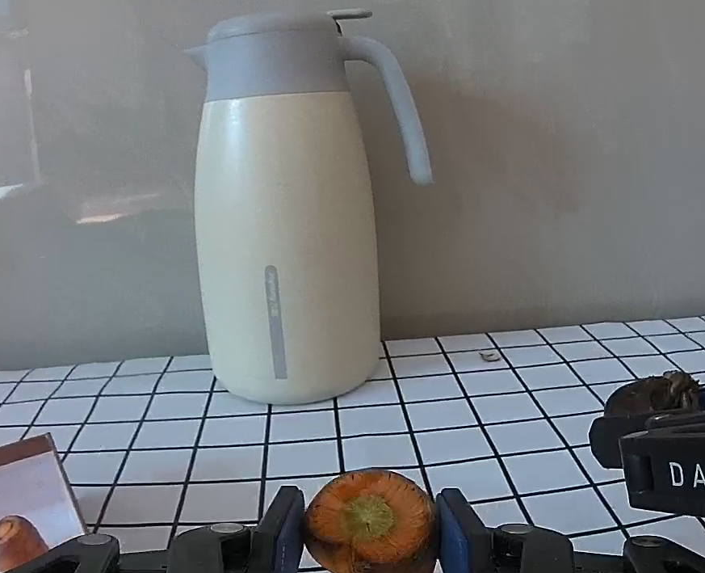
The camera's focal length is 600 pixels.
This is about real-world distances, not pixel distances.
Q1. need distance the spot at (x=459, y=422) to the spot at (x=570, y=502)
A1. around 4.3 inches

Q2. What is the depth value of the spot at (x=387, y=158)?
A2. around 20.4 inches

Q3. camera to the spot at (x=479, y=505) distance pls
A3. around 12.1 inches

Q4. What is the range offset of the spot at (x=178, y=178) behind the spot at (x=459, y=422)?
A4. around 4.6 inches

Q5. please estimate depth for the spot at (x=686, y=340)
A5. around 19.9 inches

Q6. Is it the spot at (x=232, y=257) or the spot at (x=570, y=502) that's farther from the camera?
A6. the spot at (x=232, y=257)

